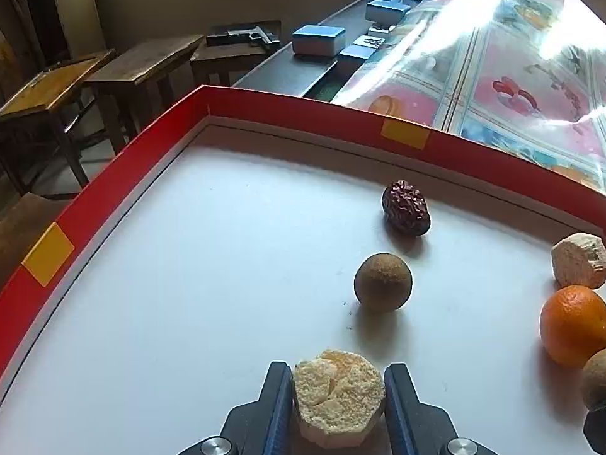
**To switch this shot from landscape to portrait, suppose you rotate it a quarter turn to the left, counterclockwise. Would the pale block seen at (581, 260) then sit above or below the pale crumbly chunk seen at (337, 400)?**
above

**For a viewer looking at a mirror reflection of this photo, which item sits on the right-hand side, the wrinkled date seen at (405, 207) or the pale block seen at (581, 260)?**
the wrinkled date

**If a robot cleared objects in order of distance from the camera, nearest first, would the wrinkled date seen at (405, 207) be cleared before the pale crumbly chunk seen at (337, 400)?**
no

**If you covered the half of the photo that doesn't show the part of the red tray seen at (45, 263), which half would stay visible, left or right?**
left

